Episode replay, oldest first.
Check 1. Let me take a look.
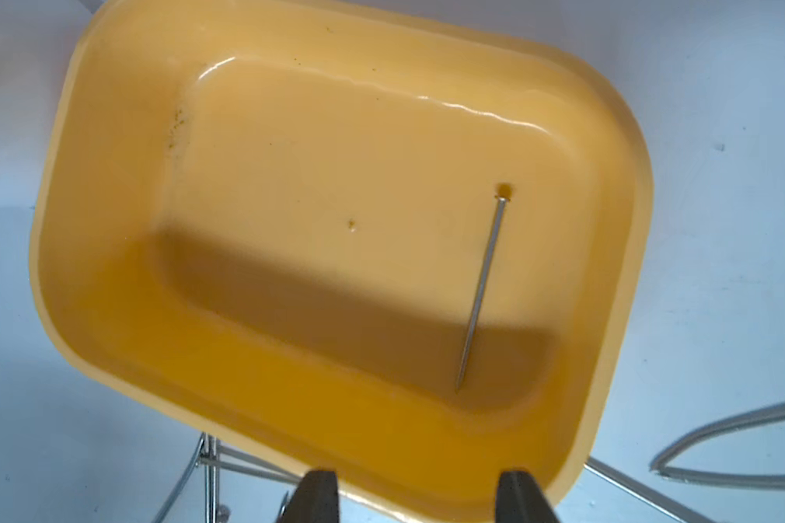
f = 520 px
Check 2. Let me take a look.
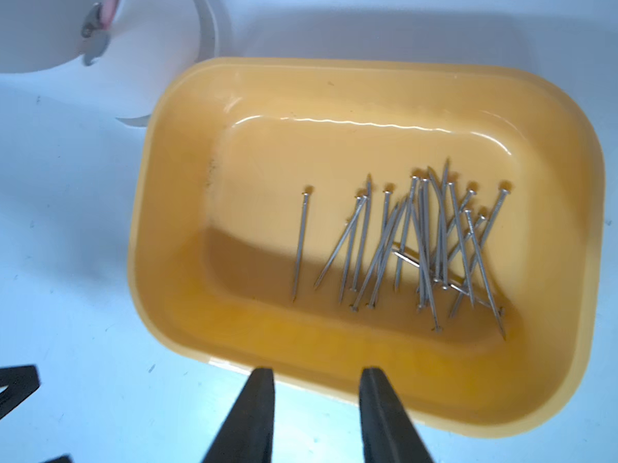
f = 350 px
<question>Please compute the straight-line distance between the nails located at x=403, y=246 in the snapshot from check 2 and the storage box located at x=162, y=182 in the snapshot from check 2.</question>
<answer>Best guess: 16 cm.</answer>
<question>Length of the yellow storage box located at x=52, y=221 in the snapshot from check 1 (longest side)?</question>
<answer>I'd guess 24 cm.</answer>
